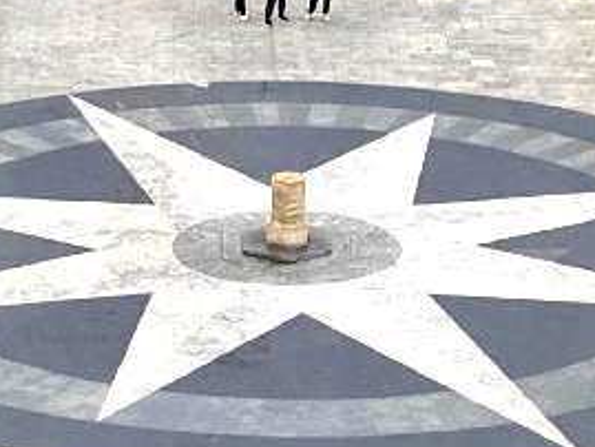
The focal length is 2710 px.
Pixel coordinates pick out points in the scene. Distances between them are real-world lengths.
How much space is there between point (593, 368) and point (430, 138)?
8.87 m

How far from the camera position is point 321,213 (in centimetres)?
3722

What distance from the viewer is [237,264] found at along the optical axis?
35.3 metres

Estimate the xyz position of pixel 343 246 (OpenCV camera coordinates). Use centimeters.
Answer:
(61, 31, 3595)

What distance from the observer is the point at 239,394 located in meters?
31.6

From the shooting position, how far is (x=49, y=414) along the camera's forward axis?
31117 mm

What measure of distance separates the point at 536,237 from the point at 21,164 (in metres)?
7.82

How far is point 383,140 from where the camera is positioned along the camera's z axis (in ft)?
133

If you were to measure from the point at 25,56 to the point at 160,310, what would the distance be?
1187 cm

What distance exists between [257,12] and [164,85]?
4.83m

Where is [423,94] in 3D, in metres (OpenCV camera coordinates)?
(1.99, -2.05, 42.93)

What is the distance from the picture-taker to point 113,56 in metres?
44.8

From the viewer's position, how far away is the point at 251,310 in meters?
33.9

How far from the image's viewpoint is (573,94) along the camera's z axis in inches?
1702

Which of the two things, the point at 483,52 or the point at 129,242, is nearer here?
the point at 129,242

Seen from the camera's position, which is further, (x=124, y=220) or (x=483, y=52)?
(x=483, y=52)

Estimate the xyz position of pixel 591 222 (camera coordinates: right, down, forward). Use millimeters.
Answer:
(4022, -16, 37233)

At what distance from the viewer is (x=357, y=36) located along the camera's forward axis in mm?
46169

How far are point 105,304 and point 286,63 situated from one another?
11275mm

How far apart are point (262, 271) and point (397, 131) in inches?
253
